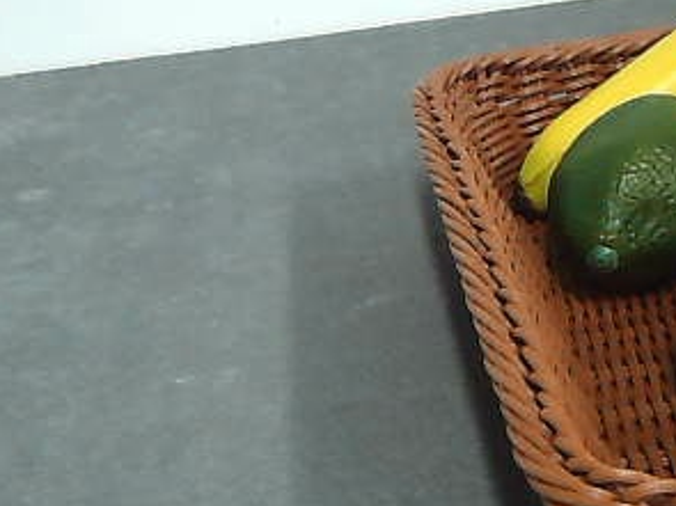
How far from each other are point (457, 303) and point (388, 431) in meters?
0.080

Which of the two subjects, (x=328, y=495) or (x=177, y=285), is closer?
(x=328, y=495)

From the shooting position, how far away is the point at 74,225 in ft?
1.625

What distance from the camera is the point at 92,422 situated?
13.87 inches

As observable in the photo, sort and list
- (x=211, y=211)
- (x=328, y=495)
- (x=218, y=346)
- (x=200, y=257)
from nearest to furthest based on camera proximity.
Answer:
1. (x=328, y=495)
2. (x=218, y=346)
3. (x=200, y=257)
4. (x=211, y=211)

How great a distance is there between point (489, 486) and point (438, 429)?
0.032 meters

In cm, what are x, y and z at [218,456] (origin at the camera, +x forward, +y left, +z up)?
(32.8, 3.8, -6.5)

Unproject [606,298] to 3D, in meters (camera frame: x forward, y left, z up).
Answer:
(0.366, -0.094, -0.016)

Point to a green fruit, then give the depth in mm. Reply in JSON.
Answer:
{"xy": [640, 191], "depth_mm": 344}

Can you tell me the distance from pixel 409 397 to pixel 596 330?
6.7cm

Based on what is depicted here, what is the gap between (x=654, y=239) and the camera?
0.344 meters

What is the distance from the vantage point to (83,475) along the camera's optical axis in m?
0.328

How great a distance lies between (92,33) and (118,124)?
123 millimetres

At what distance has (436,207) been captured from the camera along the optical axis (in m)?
0.470

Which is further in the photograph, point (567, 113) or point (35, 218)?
point (35, 218)

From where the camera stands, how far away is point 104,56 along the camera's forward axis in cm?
71.7

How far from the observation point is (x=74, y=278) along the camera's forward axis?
44.9 centimetres

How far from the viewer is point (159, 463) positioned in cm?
32.9
